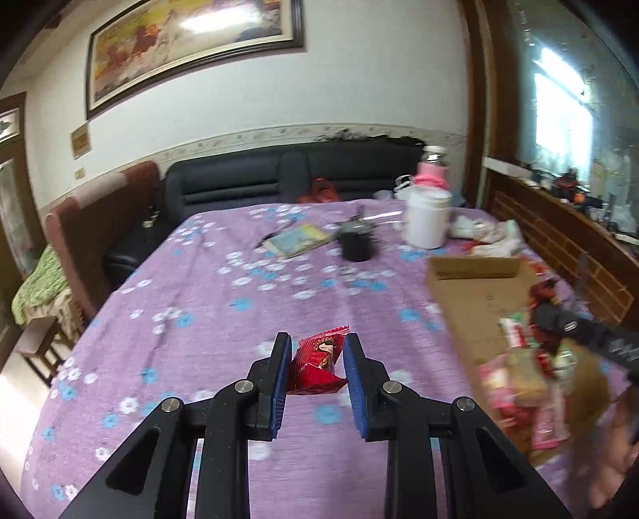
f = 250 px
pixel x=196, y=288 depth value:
0.359 m
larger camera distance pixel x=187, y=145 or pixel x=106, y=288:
Pixel x=187, y=145
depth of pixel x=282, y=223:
0.545 m
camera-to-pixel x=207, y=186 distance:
1.341 m
